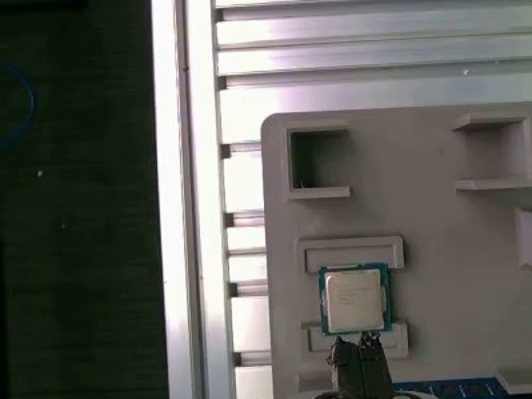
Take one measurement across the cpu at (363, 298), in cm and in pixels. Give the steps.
Real size ≈ 3.7 cm
Opposite edges: (320, 302), (389, 296)
Size in the image = √((389 − 320)² + (302 − 296)²) = 69 px
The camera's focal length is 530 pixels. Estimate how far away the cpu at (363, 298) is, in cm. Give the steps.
Distance from the camera = focal length × real size / size in the image = 530 × 3.7 / 69 = 28.4 cm
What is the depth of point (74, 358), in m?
1.14
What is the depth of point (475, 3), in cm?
30.9
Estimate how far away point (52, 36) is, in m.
1.18
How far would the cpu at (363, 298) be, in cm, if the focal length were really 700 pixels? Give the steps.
Distance from the camera = focal length × real size / size in the image = 700 × 3.7 / 69 = 37.5 cm
